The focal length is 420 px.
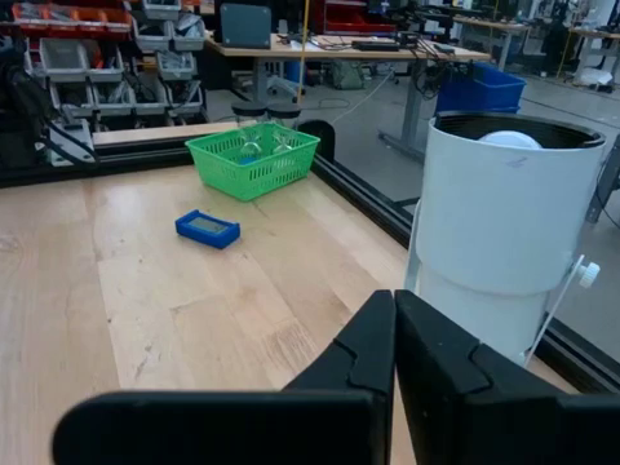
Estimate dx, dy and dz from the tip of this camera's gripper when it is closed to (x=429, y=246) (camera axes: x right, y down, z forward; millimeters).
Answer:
(58, -11, 165)

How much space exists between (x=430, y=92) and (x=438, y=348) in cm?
337.0

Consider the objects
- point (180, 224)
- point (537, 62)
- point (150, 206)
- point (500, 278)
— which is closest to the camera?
point (500, 278)

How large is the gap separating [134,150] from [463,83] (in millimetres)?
2669

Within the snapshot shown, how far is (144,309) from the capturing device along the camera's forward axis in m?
0.376

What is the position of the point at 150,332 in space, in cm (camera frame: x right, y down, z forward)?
(-12.7, 8.1, 35.2)

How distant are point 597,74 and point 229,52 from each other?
14.969 feet

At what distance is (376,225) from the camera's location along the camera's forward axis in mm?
517

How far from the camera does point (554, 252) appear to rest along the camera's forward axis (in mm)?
235

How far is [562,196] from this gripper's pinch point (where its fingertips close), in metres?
0.164

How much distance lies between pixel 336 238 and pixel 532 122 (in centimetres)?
26.1

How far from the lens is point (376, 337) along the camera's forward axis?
0.248 feet

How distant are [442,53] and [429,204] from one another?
8.735ft

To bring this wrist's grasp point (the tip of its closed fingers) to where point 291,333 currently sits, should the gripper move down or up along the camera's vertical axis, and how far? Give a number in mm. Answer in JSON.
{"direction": "down", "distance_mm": 65}

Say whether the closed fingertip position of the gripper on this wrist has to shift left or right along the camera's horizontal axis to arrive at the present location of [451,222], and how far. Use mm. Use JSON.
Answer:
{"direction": "right", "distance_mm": 64}

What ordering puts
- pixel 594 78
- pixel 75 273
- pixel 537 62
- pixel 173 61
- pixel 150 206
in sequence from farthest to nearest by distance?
1. pixel 537 62
2. pixel 594 78
3. pixel 173 61
4. pixel 150 206
5. pixel 75 273

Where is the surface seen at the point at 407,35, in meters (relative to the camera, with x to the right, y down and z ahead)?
(0.645, -1.297, 2.742)

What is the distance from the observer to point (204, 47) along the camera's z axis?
84.85 inches

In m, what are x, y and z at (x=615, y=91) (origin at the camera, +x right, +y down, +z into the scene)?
(3.499, -1.626, 4.515)

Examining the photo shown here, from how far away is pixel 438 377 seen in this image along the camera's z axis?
6.5 cm

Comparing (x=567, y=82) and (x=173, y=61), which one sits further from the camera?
(x=567, y=82)

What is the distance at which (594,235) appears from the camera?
215.6cm

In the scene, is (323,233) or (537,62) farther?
(537,62)

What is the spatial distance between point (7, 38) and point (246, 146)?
284 millimetres

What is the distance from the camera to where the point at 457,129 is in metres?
0.270

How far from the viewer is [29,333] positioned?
348mm
